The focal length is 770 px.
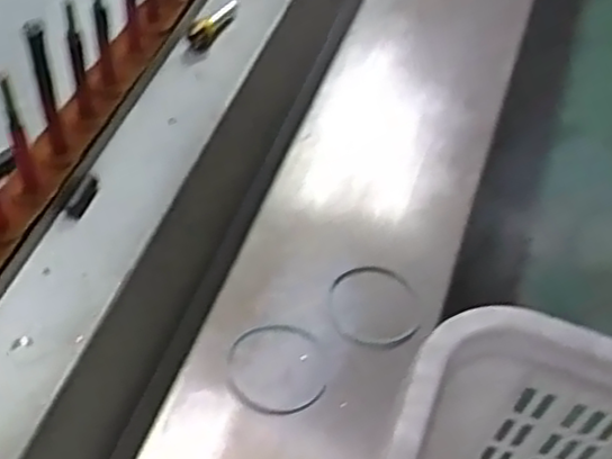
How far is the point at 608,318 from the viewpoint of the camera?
57.50 inches

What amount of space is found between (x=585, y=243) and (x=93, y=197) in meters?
1.058

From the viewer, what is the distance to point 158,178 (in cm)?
72.8

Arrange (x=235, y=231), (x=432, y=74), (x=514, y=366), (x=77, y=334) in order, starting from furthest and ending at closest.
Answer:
(x=432, y=74), (x=235, y=231), (x=514, y=366), (x=77, y=334)

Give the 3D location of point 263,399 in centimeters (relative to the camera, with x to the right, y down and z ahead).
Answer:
(-4.4, 17.9, 79.0)

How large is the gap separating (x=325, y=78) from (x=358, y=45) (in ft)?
0.207

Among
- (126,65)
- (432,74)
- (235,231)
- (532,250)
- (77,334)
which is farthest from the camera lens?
(532,250)

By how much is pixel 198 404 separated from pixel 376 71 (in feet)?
1.672

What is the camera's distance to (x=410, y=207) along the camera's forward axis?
936mm

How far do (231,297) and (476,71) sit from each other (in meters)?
0.440

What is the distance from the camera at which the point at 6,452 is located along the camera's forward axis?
551 millimetres

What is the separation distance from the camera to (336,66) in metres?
1.080

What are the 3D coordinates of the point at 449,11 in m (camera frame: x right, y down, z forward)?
(0.185, -0.281, 1.050)

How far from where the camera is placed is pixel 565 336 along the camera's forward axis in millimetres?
681

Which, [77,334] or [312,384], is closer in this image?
[77,334]

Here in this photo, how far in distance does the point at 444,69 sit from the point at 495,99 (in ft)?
0.249

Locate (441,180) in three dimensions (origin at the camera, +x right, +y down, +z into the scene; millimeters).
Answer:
(163, -58, 955)

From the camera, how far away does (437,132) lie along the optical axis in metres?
0.998

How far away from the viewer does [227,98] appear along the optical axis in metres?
0.802

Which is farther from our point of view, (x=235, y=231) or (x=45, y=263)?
(x=235, y=231)

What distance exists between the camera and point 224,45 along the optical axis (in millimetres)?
849

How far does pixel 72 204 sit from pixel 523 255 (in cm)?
108.2

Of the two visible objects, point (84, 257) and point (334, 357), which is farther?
point (334, 357)
